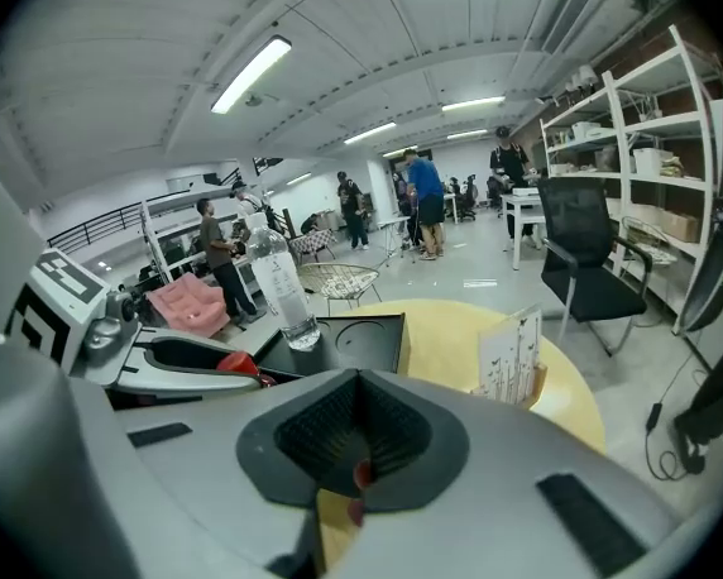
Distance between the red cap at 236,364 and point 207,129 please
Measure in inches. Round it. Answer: 158 in
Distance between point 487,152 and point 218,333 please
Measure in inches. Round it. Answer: 302 in
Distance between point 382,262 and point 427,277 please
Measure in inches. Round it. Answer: 41 in
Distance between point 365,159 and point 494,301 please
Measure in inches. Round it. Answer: 200 in
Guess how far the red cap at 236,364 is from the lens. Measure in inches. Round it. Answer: I'd say 5 in.
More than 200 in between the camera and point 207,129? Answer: No.
